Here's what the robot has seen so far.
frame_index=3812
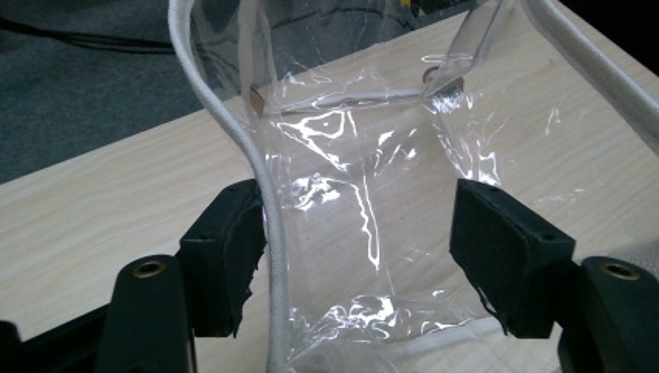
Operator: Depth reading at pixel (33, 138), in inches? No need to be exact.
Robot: 41 in
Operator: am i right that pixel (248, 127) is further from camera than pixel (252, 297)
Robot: Yes
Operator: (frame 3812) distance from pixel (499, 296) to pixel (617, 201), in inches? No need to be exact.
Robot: 14 in
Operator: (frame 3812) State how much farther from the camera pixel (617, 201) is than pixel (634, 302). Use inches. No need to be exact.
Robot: 11 in
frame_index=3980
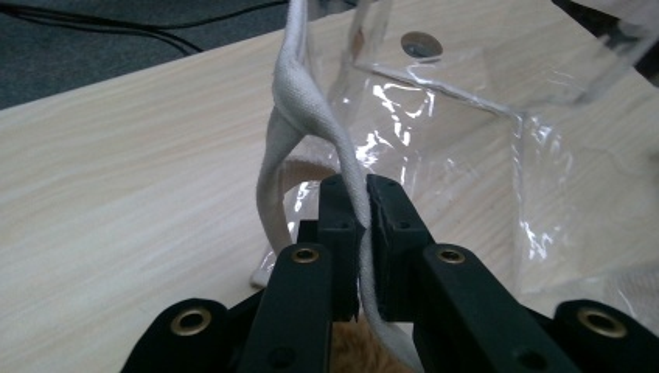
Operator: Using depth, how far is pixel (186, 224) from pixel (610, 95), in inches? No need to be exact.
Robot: 19 in
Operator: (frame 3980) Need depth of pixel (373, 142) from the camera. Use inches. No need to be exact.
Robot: 12 in
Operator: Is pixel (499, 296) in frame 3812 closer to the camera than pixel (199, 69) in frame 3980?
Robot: Yes
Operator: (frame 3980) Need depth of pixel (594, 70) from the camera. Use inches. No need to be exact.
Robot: 16 in
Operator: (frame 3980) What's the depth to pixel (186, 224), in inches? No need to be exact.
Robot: 10 in
